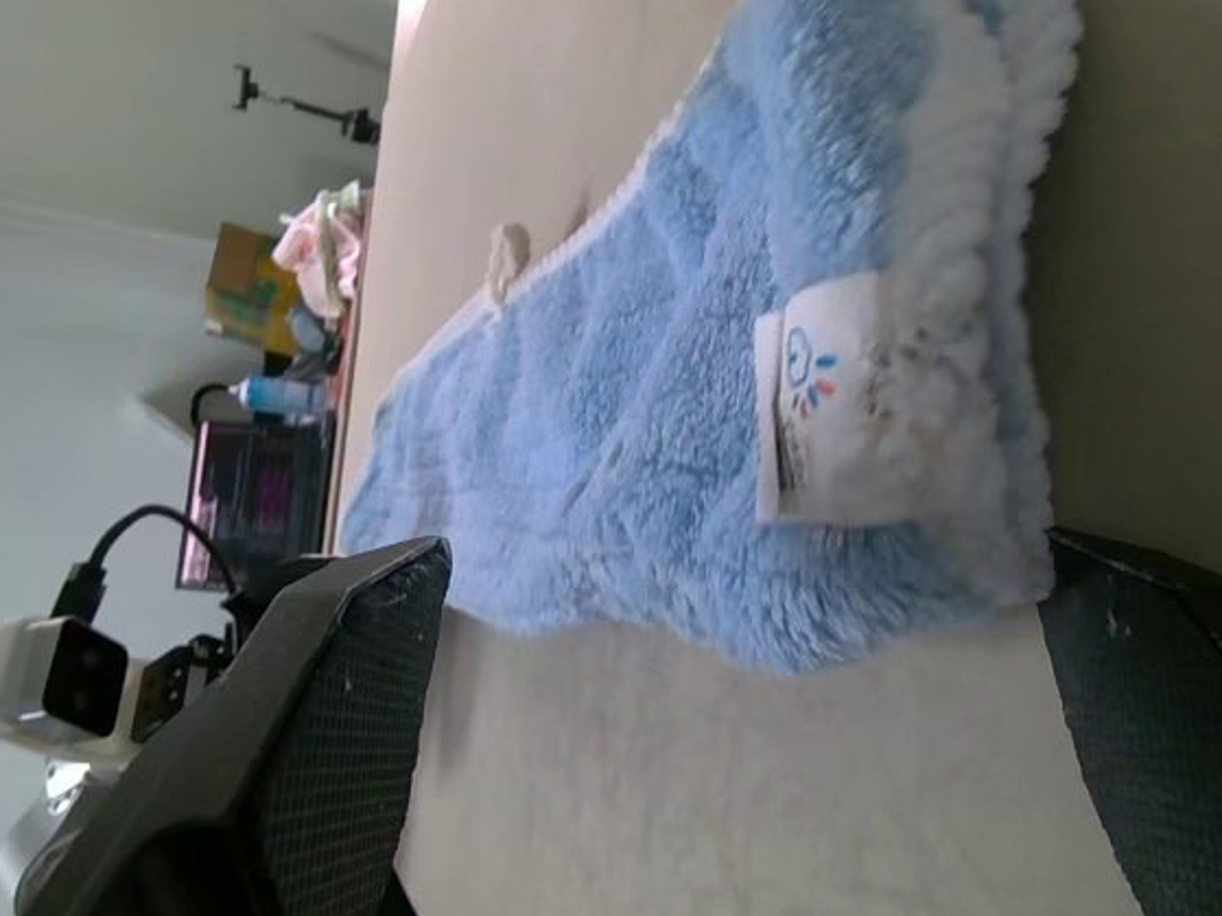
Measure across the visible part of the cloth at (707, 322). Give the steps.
Physical size ≈ 9.3 cm
Endpoints: (691, 639), (723, 36)
Size in the image = √((723 - 691)² + (639 - 36)²) = 604 px
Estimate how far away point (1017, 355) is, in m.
0.085
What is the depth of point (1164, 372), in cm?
8.5
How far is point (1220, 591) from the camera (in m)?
0.071
